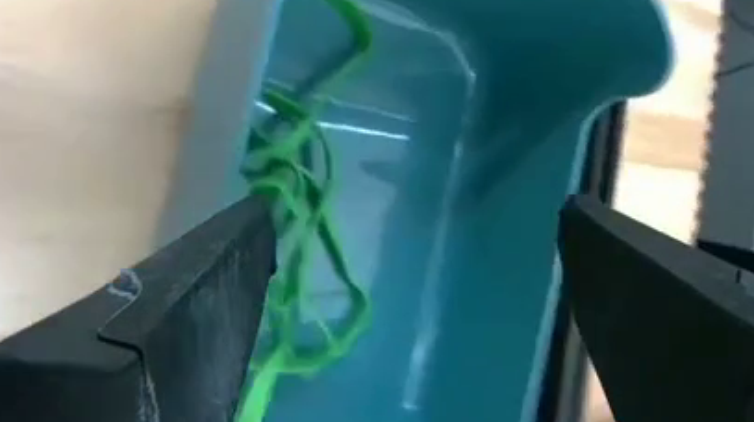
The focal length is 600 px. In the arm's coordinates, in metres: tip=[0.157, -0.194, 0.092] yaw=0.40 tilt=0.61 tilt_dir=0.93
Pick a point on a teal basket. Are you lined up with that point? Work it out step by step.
Teal basket: pixel (510, 45)
Spot straight below the gripper: (241, 163)
Gap right in the picture ≈ 0.104 m
Gap up in the picture ≈ 0.041 m
Picture right, in the arm's axes = (cos(yaw), sin(yaw)) = (cos(0.40), sin(0.40)) = (0.921, 0.389)
Picture up, in the arm's axes = (-sin(yaw), cos(yaw)) = (-0.389, 0.921)
Move = gap right * picture right + gap up * picture up = 0.104 * (0.921, 0.389) + 0.041 * (-0.389, 0.921) = (0.080, 0.078) m
Target = tip + move = (0.157, -0.194) + (0.080, 0.078) = (0.237, -0.116) m
Distance to move = sqrt(0.080^2 + 0.078^2) = 0.112 m
Lined up (within 0.02 m)? 0.112 >= 0.02, so no
